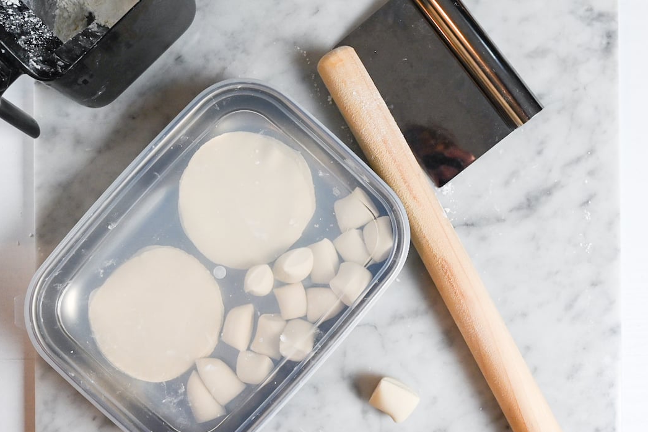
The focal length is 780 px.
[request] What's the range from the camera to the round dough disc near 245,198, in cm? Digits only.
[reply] 55.3
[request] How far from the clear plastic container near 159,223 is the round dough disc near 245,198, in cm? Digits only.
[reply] 6.6
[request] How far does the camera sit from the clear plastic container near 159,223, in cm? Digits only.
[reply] 56.5
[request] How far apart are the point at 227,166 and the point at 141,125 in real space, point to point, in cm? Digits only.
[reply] 8.8
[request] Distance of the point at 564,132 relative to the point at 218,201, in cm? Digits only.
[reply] 27.2
